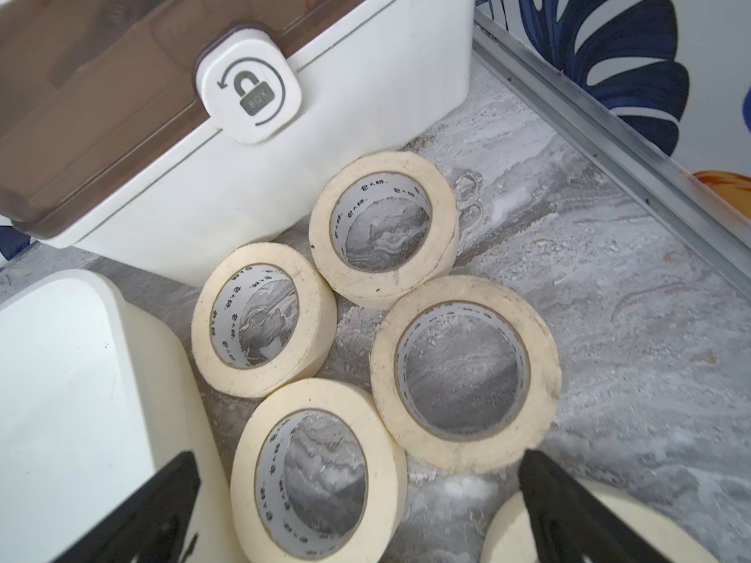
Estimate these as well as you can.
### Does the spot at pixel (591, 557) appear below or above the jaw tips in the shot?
below

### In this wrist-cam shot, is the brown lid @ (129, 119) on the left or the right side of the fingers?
left

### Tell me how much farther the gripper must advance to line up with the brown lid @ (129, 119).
13.2cm

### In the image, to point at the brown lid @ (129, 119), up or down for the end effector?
up

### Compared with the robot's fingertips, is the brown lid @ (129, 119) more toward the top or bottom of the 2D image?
top

